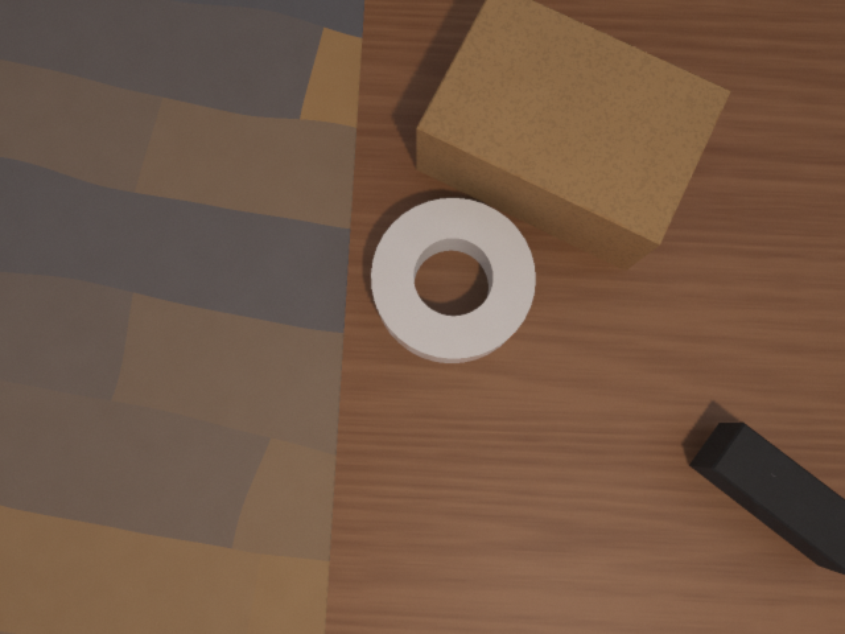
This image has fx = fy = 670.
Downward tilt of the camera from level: 81°
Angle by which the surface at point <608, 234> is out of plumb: 0°
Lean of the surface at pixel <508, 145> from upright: 90°
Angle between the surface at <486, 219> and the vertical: 90°
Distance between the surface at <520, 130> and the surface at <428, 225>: 5 centimeters
